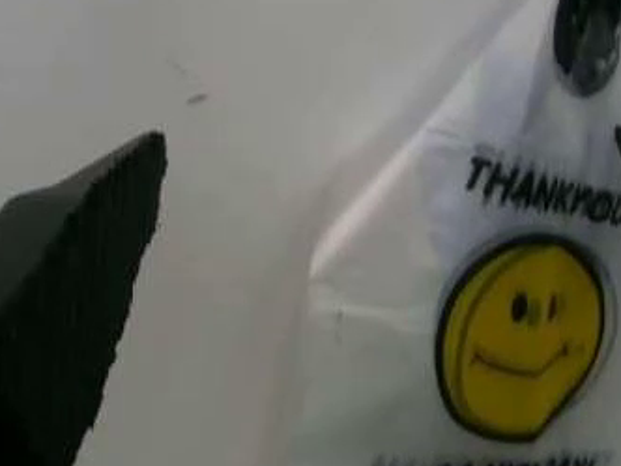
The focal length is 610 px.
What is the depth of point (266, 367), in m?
0.423
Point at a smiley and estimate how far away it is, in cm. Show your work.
Pixel: (524, 320)
Edge pixels: (447, 409), (589, 257)
Size in the image = sqrt((589 - 447)^2 + (409 - 257)^2) = 208 px
Actual size ≈ 13.5 cm
Depth = focal length * actual size / size in the image = 610 * 13.5 / 208 = 39.6 cm
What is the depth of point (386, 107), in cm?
40.9
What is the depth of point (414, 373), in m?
0.384
